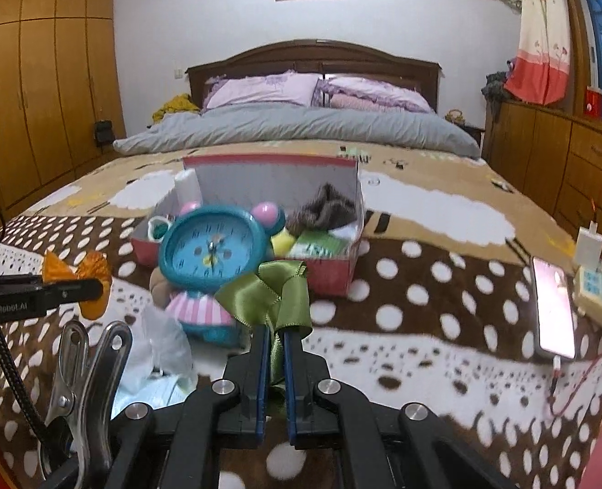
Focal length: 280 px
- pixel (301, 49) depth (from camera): 1.858 metres.
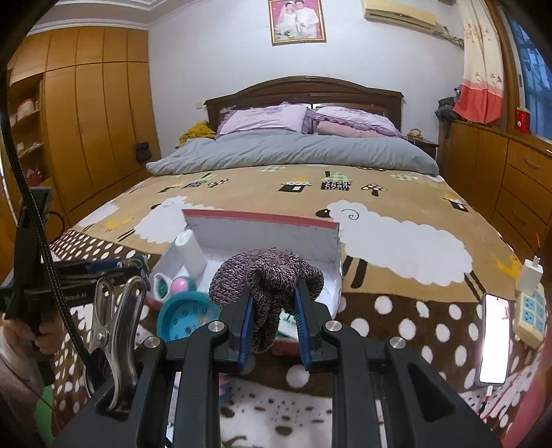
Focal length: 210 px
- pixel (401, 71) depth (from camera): 1.383 metres.
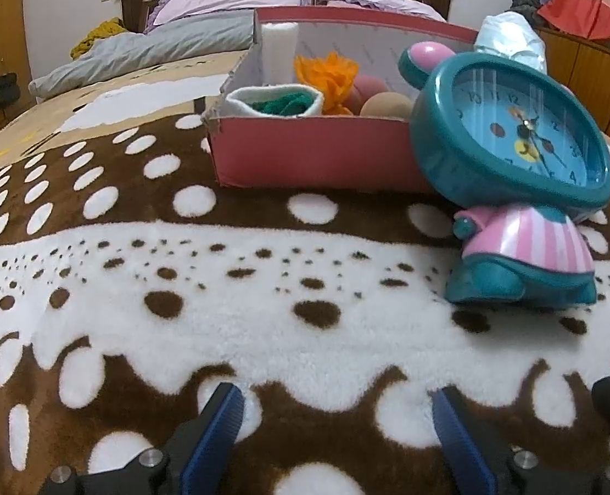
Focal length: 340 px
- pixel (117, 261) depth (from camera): 0.148 metres.
